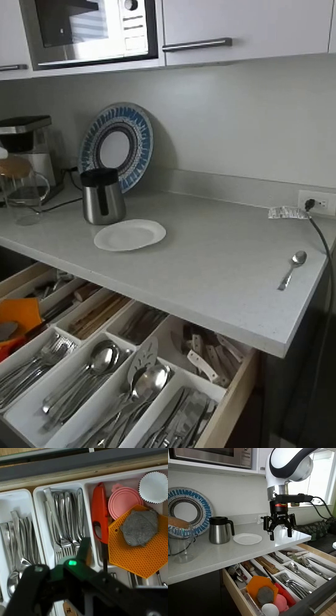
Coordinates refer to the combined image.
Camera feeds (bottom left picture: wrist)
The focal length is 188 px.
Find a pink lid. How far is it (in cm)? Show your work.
Pixel: (123, 500)
Edge pixels: (107, 506), (137, 490)
Apparent span = sqrt((137 - 107)^2 + (506 - 490)^2) = 34 px
Real span: about 8.3 cm
Distance = focal length * real span / apparent span = 188 * 8.3 / 34 = 45.9 cm
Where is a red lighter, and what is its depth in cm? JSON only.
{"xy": [99, 510], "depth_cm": 46.2}
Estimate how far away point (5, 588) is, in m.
0.492
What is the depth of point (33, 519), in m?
0.465
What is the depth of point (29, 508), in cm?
50.8
